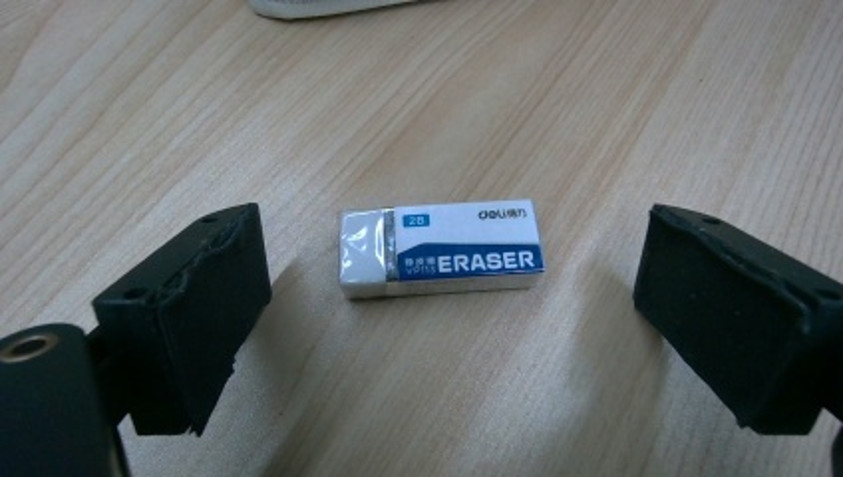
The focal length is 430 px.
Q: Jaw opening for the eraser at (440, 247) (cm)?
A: about 1.9 centimetres
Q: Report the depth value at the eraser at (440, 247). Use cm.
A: about 9.1 centimetres
